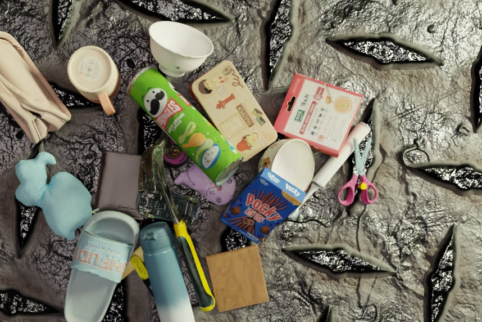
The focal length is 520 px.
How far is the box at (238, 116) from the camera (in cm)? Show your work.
Opposite edges: (206, 72), (261, 151)
True size parallel to the image plane ≈ 17.4 cm
Size in pixels = √((261 - 206)² + (151 - 72)²) = 96 px
Depth = focal length · true size / size in pixels = 520 · 17.4 / 96 = 94.2 cm
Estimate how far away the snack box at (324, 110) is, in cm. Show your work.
Opposite edges: (283, 100), (351, 127)
True size parallel to the image plane ≈ 13.3 cm
Size in pixels = √((351 - 283)² + (127 - 100)²) = 73 px
Depth = focal length · true size / size in pixels = 520 · 13.3 / 73 = 94.7 cm
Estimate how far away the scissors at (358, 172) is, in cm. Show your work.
Opposite edges: (357, 139), (363, 203)
True size parallel to the image plane ≈ 11.7 cm
Size in pixels = √((363 - 357)² + (203 - 139)²) = 64 px
Depth = focal length · true size / size in pixels = 520 · 11.7 / 64 = 95.1 cm
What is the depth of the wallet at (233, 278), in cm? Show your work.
Opposite edges: (231, 250), (244, 307)
True size parallel to the image plane ≈ 11.0 cm
Size in pixels = √((244 - 231)² + (307 - 250)²) = 58 px
Depth = focal length · true size / size in pixels = 520 · 11.0 / 58 = 98.6 cm
